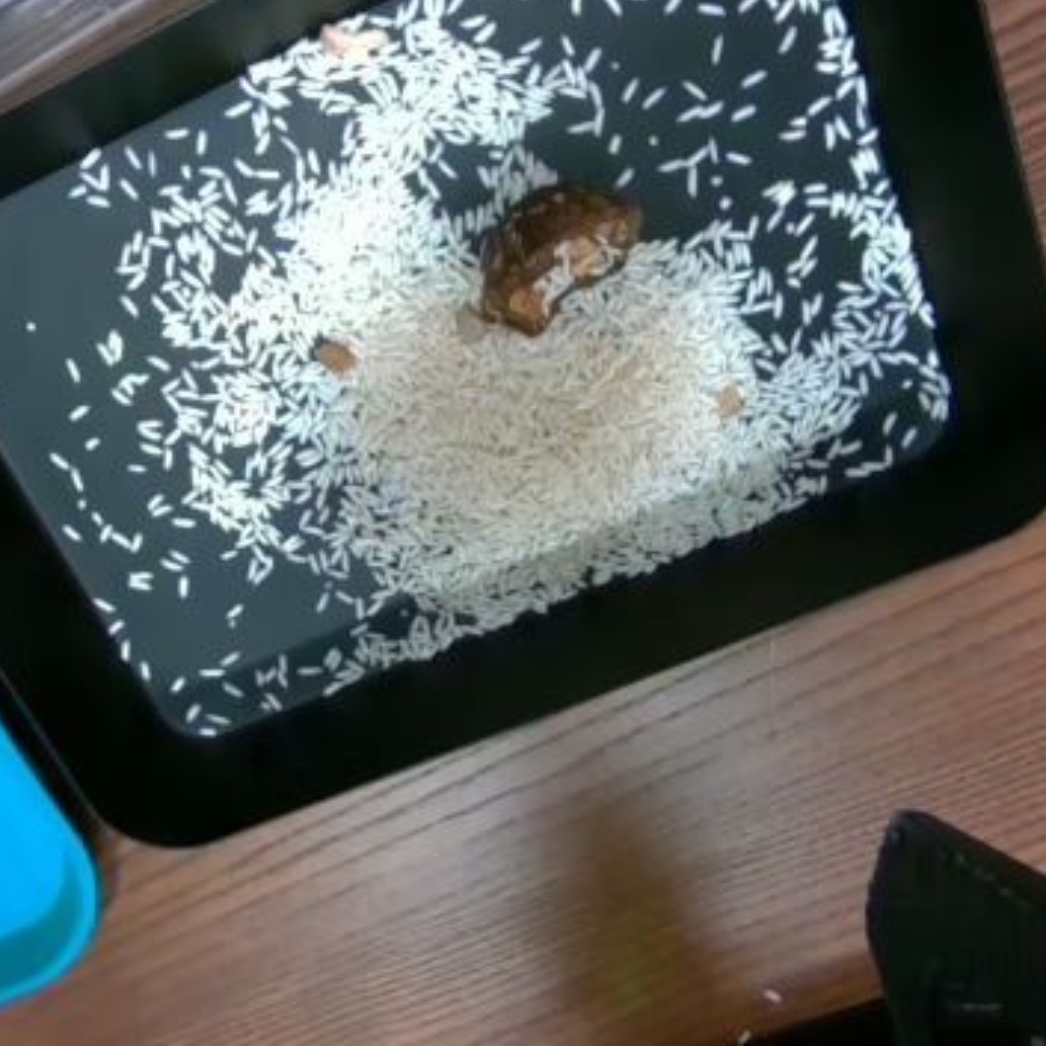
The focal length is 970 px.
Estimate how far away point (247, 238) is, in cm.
25.1
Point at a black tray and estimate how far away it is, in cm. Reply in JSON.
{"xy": [182, 789], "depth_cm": 28.8}
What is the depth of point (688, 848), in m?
0.315
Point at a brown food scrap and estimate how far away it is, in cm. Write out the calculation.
Position in the image: (576, 220)
Edge pixels: (487, 318), (613, 192)
Apparent span = sqrt((613 - 487)^2 + (318 - 192)^2) = 178 px
Physical span ≈ 4.3 cm
Depth = focal length * physical span / apparent span = 970 * 4.3 / 178 = 23.4 cm
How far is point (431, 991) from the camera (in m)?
0.336
